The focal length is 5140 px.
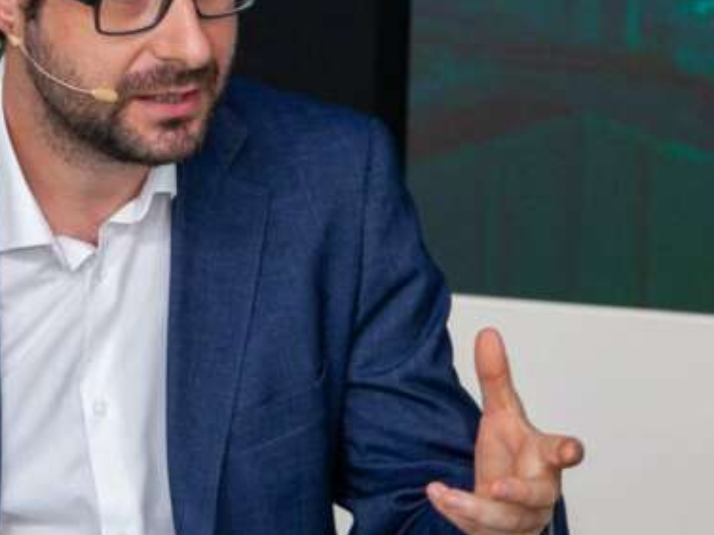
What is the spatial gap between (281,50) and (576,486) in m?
0.66

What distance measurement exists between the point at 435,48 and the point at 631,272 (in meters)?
0.37

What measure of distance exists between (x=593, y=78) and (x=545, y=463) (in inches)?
96.2

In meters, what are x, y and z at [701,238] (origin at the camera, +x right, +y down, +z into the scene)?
(0.43, -0.04, 6.39)

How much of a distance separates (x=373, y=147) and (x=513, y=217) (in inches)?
70.4

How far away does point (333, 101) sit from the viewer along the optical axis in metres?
6.51

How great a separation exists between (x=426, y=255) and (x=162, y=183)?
244mm

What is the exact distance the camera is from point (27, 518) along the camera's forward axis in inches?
175

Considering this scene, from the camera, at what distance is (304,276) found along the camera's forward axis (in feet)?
14.7

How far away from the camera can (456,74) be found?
641 centimetres

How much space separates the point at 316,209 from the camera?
4.55 meters

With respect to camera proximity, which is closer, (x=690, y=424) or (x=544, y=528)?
(x=544, y=528)

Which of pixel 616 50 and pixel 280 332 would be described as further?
pixel 616 50

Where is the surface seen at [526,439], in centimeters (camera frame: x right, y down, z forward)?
(13, 13, 402)

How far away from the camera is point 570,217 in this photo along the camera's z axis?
643 cm

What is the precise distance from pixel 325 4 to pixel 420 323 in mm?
1894

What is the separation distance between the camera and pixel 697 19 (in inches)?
249

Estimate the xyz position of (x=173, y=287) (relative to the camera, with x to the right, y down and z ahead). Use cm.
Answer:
(-16, 2, 445)

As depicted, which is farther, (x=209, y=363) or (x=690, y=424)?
(x=690, y=424)

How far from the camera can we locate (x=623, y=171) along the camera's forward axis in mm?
6410

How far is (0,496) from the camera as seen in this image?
4.39 metres
